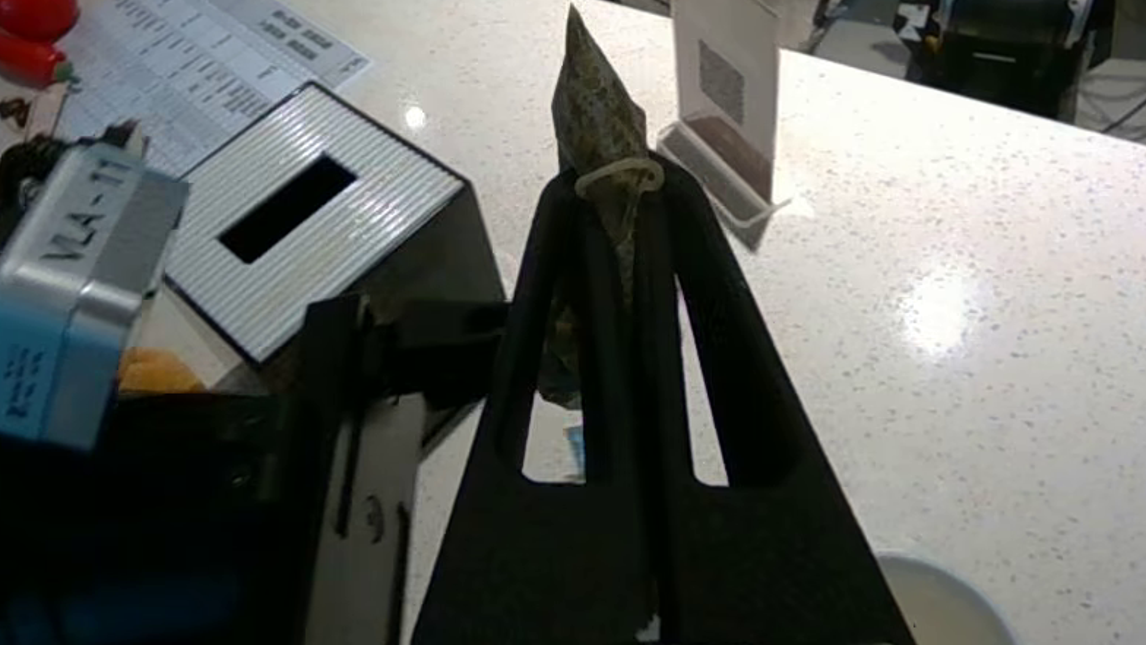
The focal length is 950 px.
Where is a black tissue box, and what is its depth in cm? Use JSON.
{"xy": [306, 205], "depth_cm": 47.4}
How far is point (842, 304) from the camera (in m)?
0.555
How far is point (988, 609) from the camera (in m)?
0.346
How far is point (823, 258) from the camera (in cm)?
57.7
